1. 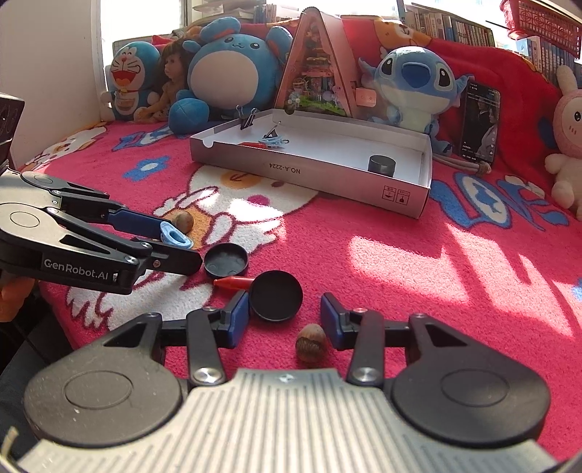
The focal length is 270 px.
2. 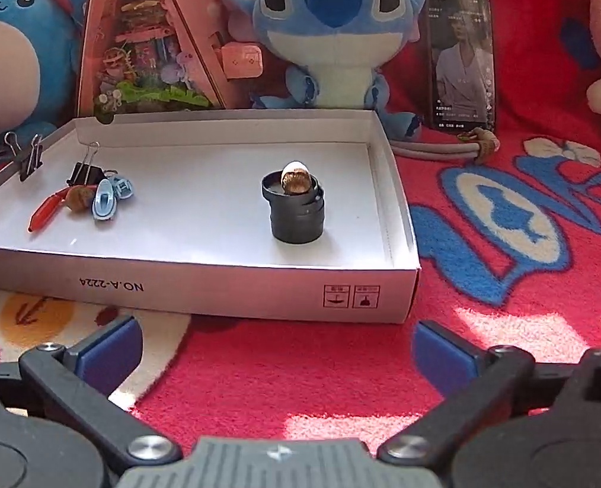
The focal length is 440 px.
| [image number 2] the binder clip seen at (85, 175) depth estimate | 0.32m |
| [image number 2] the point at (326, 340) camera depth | 0.21m |
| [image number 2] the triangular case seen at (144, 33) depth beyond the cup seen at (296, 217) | 0.11m |
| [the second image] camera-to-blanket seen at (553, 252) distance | 0.25m |
